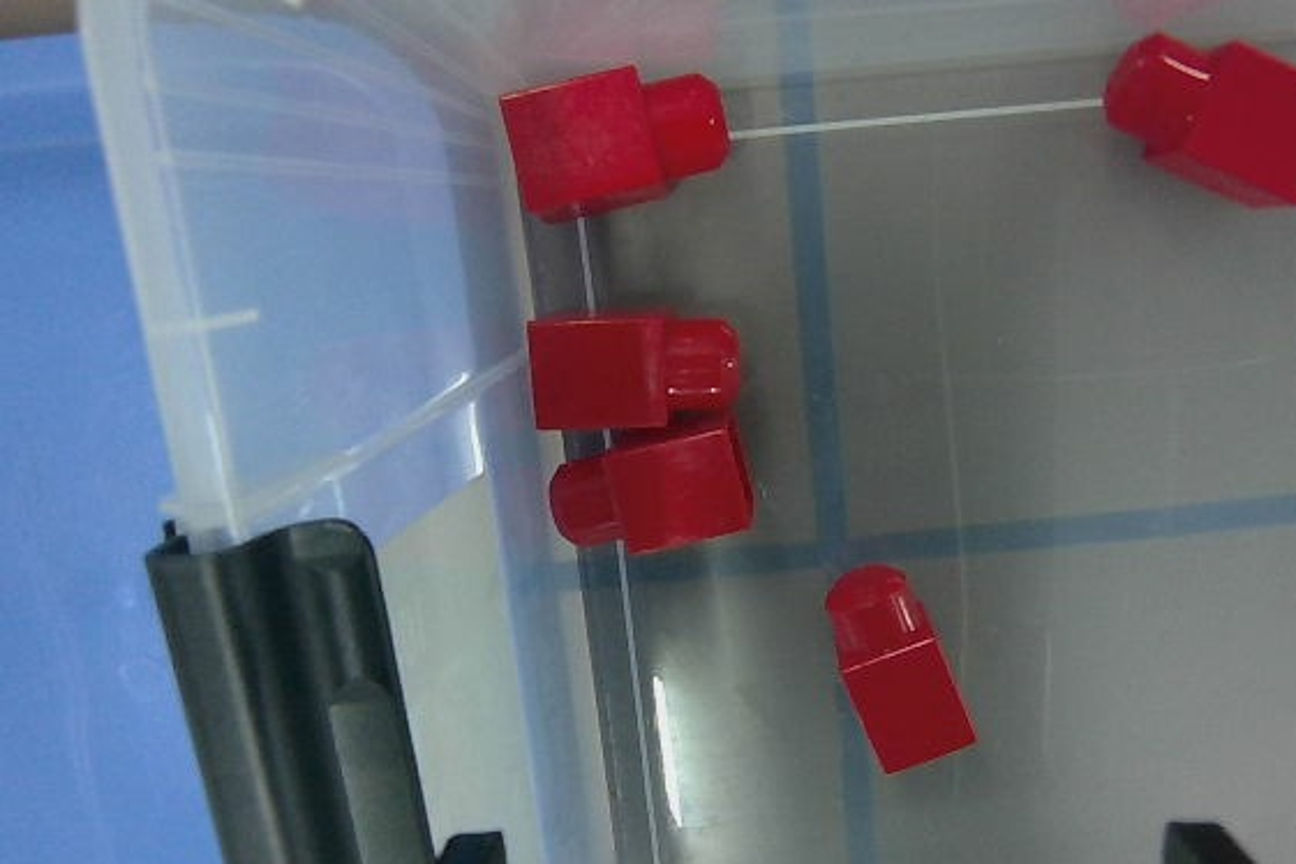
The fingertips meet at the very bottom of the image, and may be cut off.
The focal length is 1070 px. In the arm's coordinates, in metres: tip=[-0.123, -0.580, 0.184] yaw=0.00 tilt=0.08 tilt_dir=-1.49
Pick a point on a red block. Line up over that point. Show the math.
Red block: pixel (895, 671)
Going straight down, the gripper lands at: (783, 530)
Offset right in the picture ≈ 0.032 m
Offset up in the picture ≈ -0.034 m
Picture right, in the arm's axes = (cos(yaw), sin(yaw)) = (cos(0.00), sin(0.00)) = (1.000, 0.000)
Picture up, in the arm's axes = (-sin(yaw), cos(yaw)) = (0.000, 1.000)
Move = offset right × picture right + offset up × picture up = 0.032 × (1.000, 0.000) + (-0.034) × (0.000, 1.000) = (0.032, -0.034) m
Target = tip + move = (-0.123, -0.580) + (0.032, -0.034) = (-0.091, -0.614) m
Distance to move = √(0.032² + (-0.034)²) = 0.047 m
Already lined up (within 0.02 m)? 0.047 ≥ 0.02, so no
